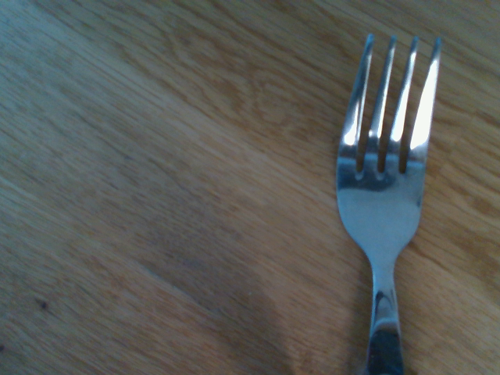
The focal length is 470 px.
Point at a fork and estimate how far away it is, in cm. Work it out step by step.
Pixel: (384, 195)
Opposite edges: (338, 199), (420, 208)
Apparent size = √((420 − 338)² + (208 − 199)²) = 82 px
Actual size ≈ 2.5 cm
Distance from the camera = focal length × actual size ÷ apparent size = 470 × 2.5 ÷ 82 = 14.3 cm
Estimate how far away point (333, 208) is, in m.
0.150
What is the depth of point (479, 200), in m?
0.151
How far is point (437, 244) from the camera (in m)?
0.149
